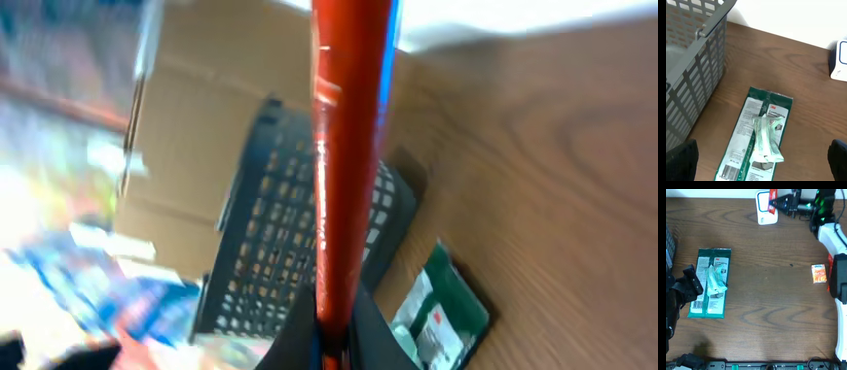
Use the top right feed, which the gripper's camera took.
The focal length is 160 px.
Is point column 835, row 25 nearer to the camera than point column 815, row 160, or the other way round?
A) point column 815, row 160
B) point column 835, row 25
A
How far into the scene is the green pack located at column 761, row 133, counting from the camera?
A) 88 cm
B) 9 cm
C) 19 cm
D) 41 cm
D
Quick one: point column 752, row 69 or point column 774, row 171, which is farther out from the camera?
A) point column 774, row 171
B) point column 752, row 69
B
